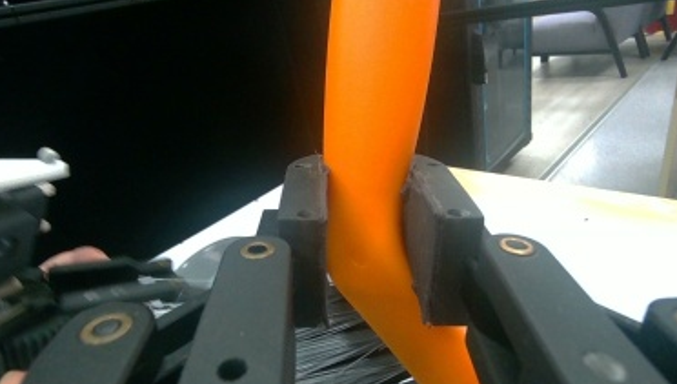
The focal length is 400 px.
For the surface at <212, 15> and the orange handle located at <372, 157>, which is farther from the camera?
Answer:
surface at <212, 15>
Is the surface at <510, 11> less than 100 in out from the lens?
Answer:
yes
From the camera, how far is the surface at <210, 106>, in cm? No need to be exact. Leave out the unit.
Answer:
116
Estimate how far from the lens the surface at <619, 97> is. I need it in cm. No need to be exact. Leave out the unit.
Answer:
250
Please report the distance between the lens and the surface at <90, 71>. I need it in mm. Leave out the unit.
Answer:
932
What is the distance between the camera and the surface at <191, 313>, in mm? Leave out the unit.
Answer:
69
